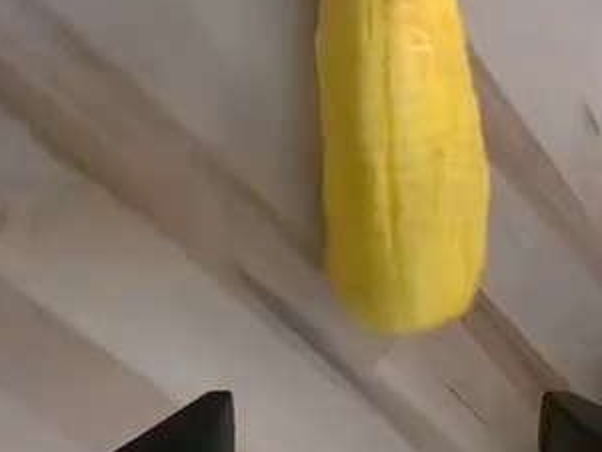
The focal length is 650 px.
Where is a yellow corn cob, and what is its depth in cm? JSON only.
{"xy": [407, 163], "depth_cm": 15.4}
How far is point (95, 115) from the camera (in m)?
0.158
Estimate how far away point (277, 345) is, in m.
0.194
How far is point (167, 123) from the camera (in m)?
0.164
